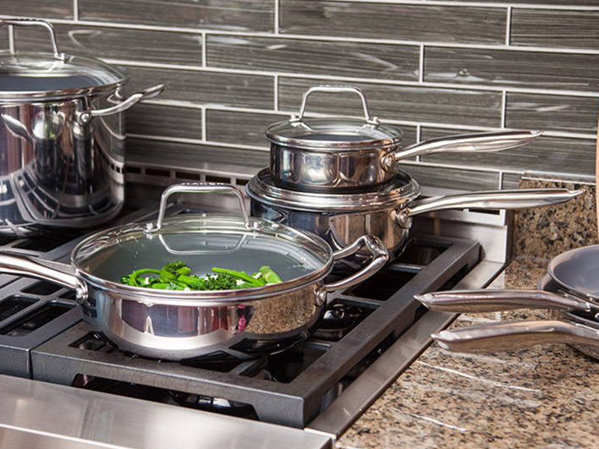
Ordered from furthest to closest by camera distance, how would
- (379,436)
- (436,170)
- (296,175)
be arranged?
(436,170), (296,175), (379,436)

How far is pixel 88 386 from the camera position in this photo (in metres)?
1.03

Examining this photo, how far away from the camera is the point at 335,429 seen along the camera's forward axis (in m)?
0.87

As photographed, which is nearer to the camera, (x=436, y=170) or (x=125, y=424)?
(x=125, y=424)

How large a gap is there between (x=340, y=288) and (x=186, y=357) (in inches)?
7.3

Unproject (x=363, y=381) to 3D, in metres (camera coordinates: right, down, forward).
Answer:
(0.06, 0.16, 0.97)

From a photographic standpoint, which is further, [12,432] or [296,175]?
[296,175]

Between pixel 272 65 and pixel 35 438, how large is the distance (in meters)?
0.81

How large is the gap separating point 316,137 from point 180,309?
0.43 meters

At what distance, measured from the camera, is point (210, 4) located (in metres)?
1.52

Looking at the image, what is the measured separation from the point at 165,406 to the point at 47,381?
0.15m

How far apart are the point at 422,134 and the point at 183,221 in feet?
1.54

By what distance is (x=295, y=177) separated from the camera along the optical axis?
1.25 metres

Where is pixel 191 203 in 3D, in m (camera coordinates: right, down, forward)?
(-0.18, -0.03, 1.54)

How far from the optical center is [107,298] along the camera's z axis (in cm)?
95

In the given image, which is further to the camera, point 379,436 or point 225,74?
point 225,74

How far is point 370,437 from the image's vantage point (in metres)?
0.87

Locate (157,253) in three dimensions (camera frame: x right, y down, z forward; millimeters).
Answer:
(-168, 34, 1111)

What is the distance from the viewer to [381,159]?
125 cm

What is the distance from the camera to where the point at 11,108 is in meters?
1.24

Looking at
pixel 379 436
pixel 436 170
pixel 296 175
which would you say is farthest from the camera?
pixel 436 170

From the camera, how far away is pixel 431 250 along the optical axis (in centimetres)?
140

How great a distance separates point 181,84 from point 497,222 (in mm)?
570
